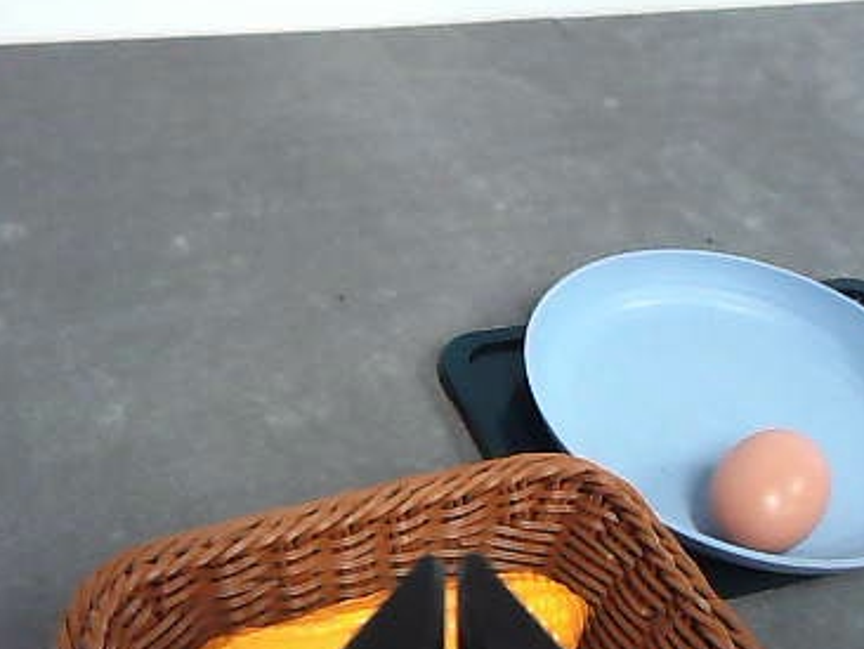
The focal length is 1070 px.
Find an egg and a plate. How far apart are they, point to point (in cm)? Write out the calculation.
Egg: pixel (773, 480), depth ≈ 43.9 cm
Plate: pixel (662, 355), depth ≈ 53.9 cm
Difference across the image ≈ 5.5 cm
Depth difference = 53.9 - 43.9 = 10.0 cm
Total distance = √(difference across the image² + depth difference²) = √(5.5² + 10.0²) = 11.4 cm
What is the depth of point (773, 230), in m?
0.658
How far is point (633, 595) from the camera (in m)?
0.370
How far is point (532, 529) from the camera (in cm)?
38.7
